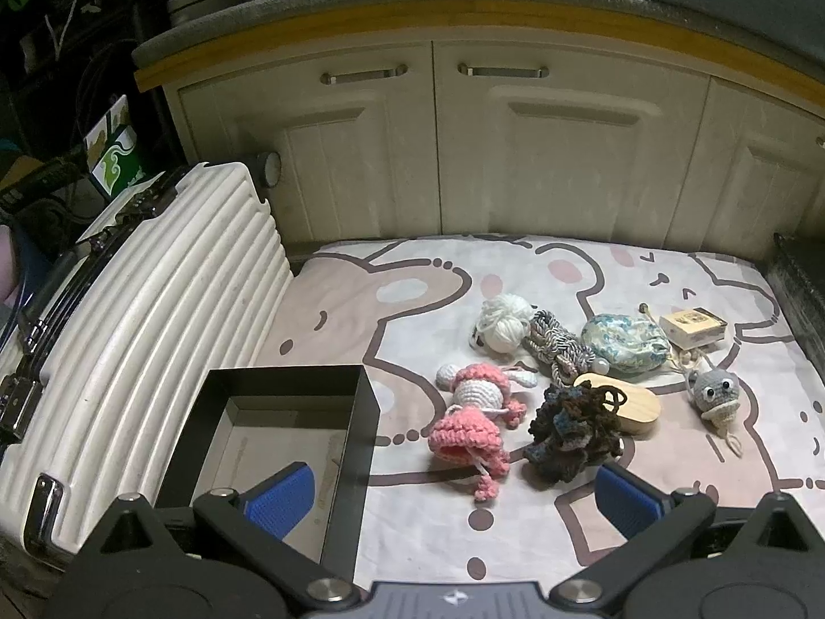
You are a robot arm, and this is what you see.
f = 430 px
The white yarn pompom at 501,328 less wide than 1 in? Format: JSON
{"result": false}
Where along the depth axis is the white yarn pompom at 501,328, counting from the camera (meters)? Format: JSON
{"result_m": 0.429}
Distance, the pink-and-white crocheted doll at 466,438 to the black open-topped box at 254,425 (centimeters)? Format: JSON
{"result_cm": 23.0}
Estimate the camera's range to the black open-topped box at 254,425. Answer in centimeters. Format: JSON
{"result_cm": 40.9}
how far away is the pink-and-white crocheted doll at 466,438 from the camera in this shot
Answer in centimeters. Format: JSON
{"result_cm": 34.0}
